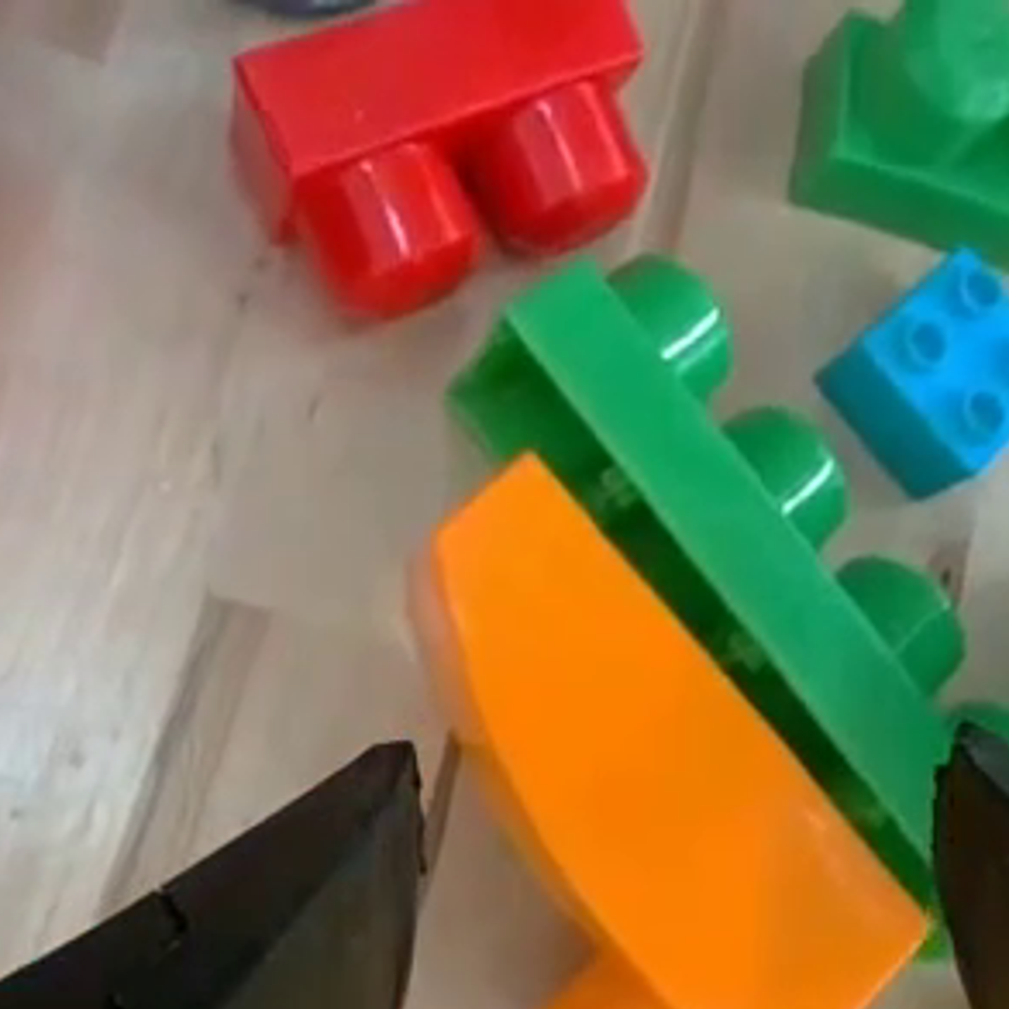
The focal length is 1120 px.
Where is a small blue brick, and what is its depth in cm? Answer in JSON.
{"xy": [941, 363], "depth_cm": 19.3}
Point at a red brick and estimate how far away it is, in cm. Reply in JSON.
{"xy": [432, 139], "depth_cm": 17.1}
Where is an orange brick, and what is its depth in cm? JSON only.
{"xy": [666, 810], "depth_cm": 15.8}
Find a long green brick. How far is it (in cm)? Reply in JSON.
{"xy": [752, 518], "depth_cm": 16.8}
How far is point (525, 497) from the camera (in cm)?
16.0
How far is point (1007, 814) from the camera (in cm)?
8.8
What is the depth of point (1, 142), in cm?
17.8
